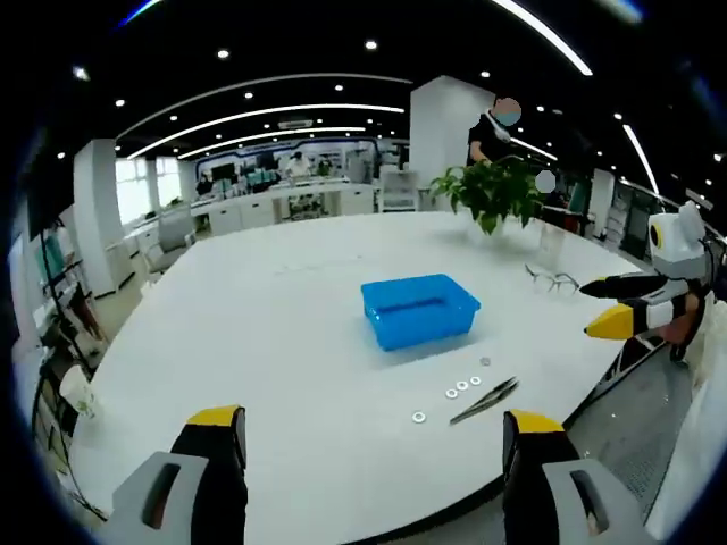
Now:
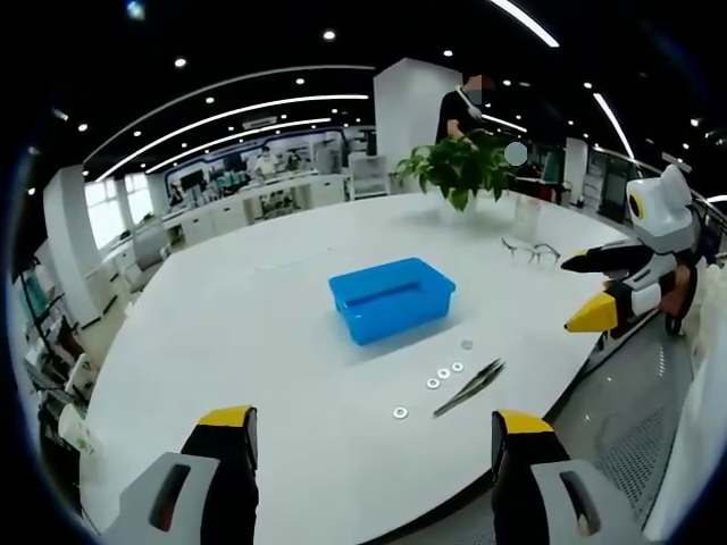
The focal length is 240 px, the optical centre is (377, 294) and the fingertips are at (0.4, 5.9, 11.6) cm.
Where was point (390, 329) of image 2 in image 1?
[416, 339]
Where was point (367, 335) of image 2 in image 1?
[393, 342]
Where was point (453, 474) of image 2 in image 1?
[462, 478]
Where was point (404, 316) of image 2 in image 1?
[430, 329]
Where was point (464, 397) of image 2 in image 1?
[479, 408]
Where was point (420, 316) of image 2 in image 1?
[445, 329]
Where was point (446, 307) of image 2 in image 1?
[470, 324]
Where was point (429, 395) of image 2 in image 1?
[447, 404]
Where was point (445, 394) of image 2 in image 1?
[462, 404]
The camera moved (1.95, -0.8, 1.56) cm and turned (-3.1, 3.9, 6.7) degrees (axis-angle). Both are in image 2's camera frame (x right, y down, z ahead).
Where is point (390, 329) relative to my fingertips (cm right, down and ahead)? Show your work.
Same point in image 1: (416, 339)
Lens distortion: too large to triangulate
Depth ≈ 33.0 cm
Right of the camera = (x − centre x) × depth / focal length = (390 − 377) × 33.0 / 240 = 1.8 cm
Down from the camera = (y − centre y) × depth / focal length = (329 − 294) × 33.0 / 240 = 4.8 cm
Offset = (right, down, depth) − fingertips = (1.8, 4.8, 33.0) − (0.4, 5.9, 11.6) = (1.4, -1.1, 21.4) cm
Would closing now pinch that exact spot? no
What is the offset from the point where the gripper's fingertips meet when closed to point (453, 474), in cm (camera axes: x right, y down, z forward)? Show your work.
Same point in image 1: (462, 478)
Lens distortion: too large to triangulate
Depth ≈ 17.1 cm
Right of the camera ≈ 7.2 cm
Down from the camera ≈ 16.8 cm
Offset = (right, down, depth) − fingertips = (7.2, 16.8, 17.1) − (0.4, 5.9, 11.6) = (6.8, 10.9, 5.5) cm
Would closing now pinch that exact spot? no
